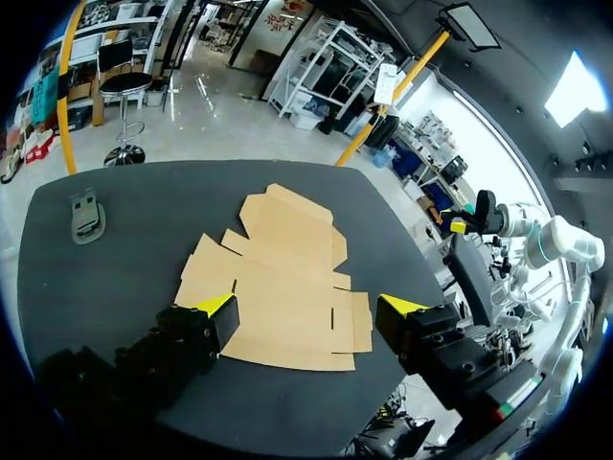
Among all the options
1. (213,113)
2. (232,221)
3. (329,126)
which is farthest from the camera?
(329,126)

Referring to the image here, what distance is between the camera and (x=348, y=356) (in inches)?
12.45

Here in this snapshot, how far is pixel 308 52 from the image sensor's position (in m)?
2.230

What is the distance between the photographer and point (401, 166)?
3984 mm

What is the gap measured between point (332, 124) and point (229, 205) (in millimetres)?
3314

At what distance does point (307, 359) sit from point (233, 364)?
123 mm

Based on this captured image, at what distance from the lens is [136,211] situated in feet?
0.873

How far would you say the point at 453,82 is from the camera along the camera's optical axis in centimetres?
283.3

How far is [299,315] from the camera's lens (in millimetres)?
326

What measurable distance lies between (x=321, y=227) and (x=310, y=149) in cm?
227.3

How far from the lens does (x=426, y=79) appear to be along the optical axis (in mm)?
3117

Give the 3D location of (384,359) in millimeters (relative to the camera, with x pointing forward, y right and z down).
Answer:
(347, 167, 295)

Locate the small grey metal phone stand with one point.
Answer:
[84,216]

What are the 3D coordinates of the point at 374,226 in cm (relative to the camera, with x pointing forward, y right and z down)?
(63.8, 21.5, 0.6)

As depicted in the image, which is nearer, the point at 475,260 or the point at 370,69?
the point at 475,260

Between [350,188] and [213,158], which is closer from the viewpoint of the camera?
[350,188]

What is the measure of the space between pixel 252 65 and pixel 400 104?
11.193 ft

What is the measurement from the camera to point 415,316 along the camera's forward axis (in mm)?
74
